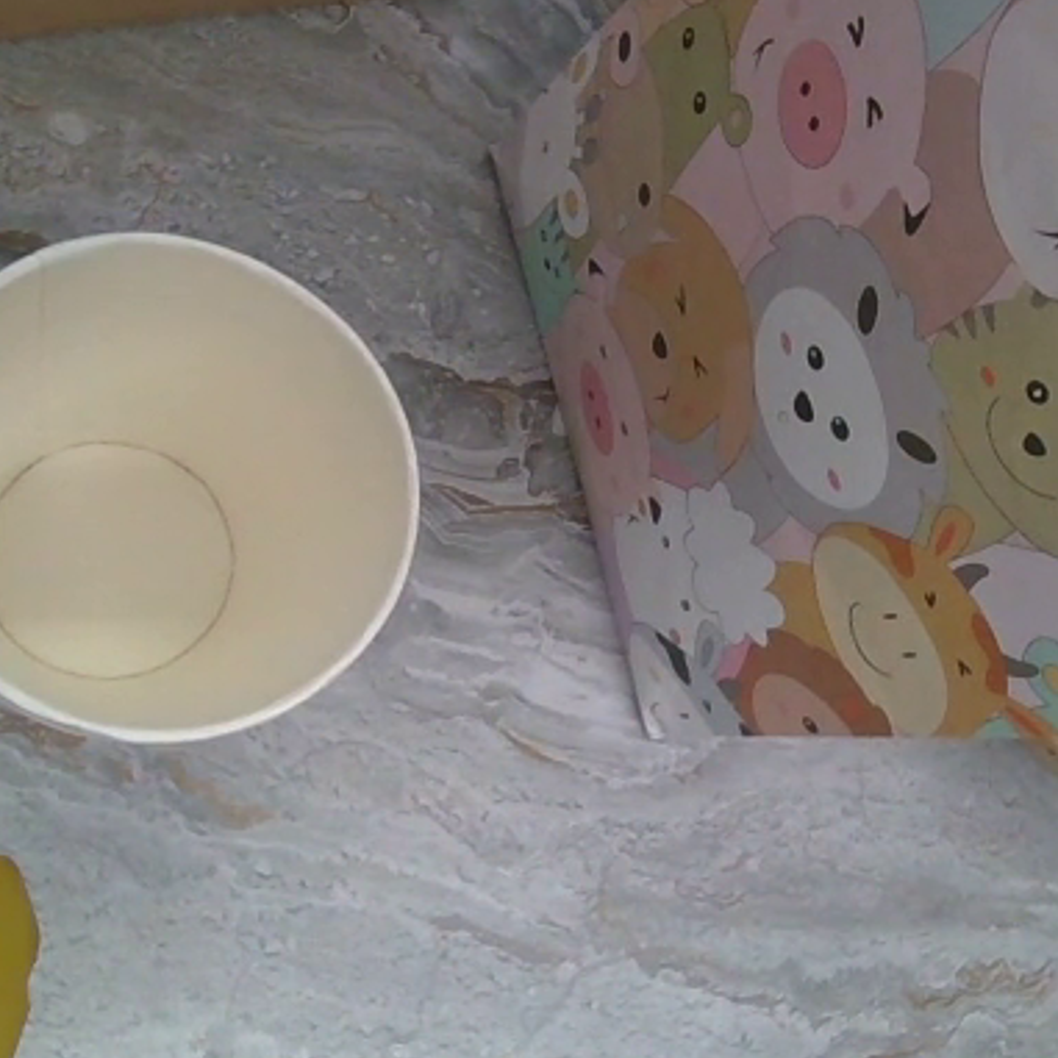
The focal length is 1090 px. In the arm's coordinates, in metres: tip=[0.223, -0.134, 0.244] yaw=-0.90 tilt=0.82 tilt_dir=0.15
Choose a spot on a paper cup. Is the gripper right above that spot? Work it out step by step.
Paper cup: at (148, 459)
Where the gripper would land: (166, 813)
Offset right in the picture ≈ -0.015 m
Offset up in the picture ≈ 0.090 m
Picture right, in the arm's axes = (cos(yaw), sin(yaw)) = (cos(-0.90), sin(-0.90)) = (0.622, -0.783)
Picture up, in the arm's axes = (-sin(yaw), cos(yaw)) = (0.783, 0.622)
Move = offset right · picture right + offset up · picture up = -0.015 · (0.622, -0.783) + 0.090 · (0.783, 0.622) = (0.061, 0.068) m
Goal = tip + move = (0.223, -0.134) + (0.061, 0.068) = (0.284, -0.066) m
Distance to move = √(0.061² + 0.068²) = 0.091 m
Lined up (within 0.02 m)? 0.091 ≥ 0.02, so no
